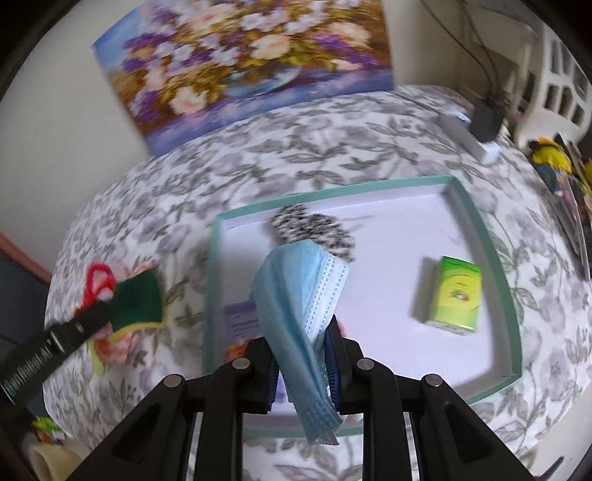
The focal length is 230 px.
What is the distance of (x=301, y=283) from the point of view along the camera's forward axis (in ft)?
0.329

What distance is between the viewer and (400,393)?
2.51 inches

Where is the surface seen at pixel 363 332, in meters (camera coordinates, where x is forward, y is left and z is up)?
(0.191, -0.056, -0.064)

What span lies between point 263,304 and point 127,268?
0.336 m

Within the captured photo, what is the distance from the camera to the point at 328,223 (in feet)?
0.708

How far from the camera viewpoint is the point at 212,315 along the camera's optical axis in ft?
0.686

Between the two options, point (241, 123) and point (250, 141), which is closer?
point (250, 141)

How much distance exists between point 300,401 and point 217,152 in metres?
0.419

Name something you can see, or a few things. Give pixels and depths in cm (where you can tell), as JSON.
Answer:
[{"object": "small carton", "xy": [453, 292], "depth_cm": 16.4}, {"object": "fuzzy scrunchie", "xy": [314, 229]}, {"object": "painting", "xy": [240, 63]}, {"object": "packet", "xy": [240, 318], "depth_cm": 20.7}, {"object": "shallow tray", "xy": [496, 259]}, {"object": "table", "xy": [333, 148], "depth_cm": 30.5}]

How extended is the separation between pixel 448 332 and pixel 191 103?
57.6 cm

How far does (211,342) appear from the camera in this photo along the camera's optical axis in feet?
0.641

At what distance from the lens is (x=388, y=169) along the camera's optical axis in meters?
0.270

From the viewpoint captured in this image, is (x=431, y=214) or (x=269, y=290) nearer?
(x=269, y=290)

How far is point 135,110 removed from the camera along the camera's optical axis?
328 millimetres

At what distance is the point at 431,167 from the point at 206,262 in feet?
1.067

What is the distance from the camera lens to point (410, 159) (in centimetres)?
27.0

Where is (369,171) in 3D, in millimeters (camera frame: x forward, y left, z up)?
(274, -92, 118)

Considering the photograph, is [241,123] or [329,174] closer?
[329,174]
